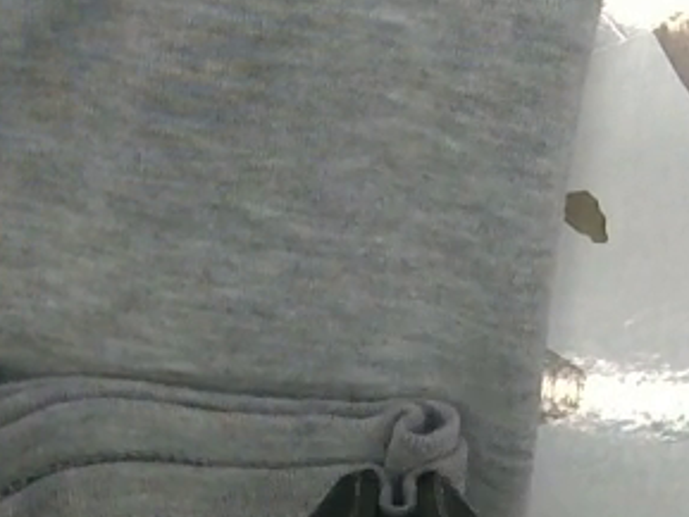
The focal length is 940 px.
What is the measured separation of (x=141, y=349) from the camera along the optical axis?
162 millimetres

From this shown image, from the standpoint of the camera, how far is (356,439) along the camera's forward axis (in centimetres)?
15.9

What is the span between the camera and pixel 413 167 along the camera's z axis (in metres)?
0.155

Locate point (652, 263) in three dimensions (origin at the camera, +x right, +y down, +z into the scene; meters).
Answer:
(0.050, 0.001, 0.150)

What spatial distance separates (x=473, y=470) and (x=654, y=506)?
0.033m

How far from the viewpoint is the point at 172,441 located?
6.27 inches

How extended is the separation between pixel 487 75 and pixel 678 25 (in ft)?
0.096

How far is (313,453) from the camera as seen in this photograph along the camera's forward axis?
0.527 feet

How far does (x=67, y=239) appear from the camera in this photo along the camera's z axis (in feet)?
0.526

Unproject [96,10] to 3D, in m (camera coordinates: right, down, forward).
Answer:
(-0.039, -0.038, 0.156)

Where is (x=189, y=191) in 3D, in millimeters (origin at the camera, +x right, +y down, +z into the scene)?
(-25, -10, 158)

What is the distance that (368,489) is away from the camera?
136 mm

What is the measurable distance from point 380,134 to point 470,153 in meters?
0.015

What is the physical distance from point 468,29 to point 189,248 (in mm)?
57

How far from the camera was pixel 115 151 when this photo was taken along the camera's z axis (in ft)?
0.519

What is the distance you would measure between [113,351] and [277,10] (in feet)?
0.204

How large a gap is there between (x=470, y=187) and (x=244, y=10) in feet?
0.147

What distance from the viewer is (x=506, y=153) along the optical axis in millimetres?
154
